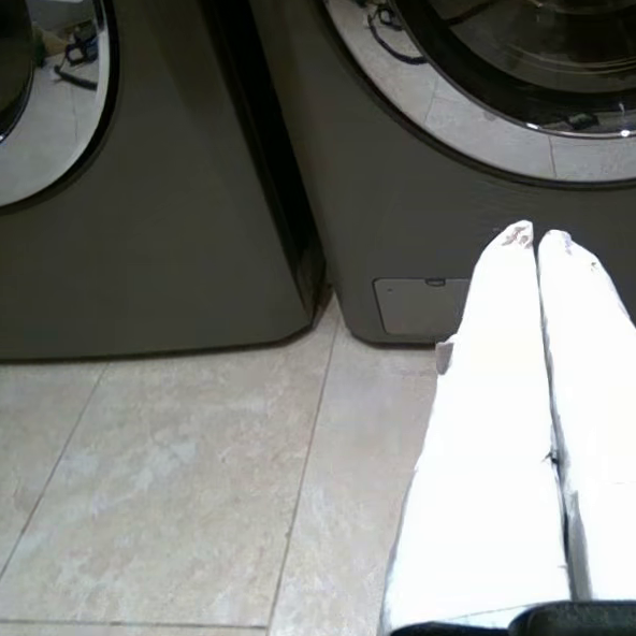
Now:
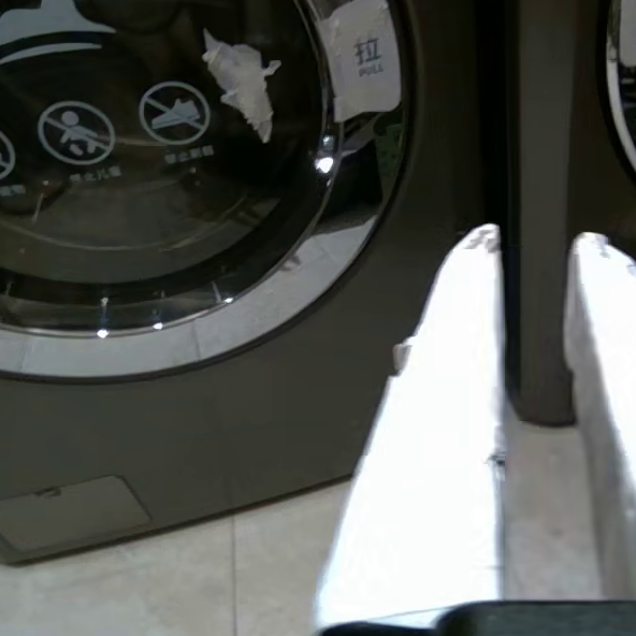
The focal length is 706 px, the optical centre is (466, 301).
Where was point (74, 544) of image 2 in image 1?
[431, 338]
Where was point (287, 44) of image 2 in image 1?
out of view
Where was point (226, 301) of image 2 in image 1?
out of view
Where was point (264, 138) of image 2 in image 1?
out of view
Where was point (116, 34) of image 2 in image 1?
out of view
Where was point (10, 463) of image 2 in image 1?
[420, 245]
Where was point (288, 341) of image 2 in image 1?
out of view
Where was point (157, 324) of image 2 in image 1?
[601, 134]
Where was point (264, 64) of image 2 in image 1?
out of view
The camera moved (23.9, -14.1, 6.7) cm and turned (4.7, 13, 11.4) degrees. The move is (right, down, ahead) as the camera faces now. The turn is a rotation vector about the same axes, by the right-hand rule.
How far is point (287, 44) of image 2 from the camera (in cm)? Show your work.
Match in image 1: out of view, so can't triangulate
Depth ≈ 55.8 cm
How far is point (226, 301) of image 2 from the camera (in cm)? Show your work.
Match in image 1: out of view, so can't triangulate
Depth ≈ 68.3 cm
